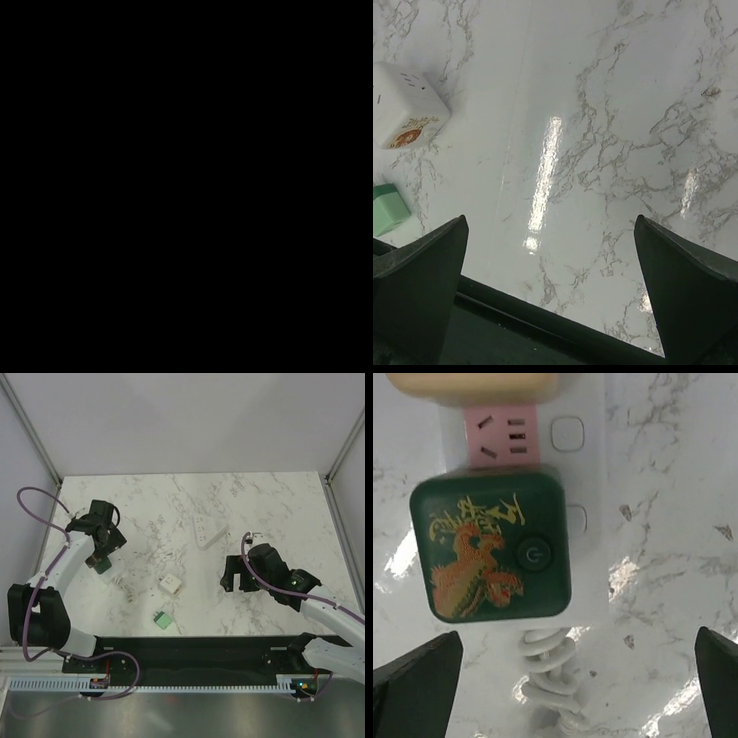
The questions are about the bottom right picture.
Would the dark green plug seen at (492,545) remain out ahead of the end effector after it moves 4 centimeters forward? no
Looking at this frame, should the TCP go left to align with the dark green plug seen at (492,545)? yes
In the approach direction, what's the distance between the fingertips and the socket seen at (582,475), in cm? 11.1 centimeters
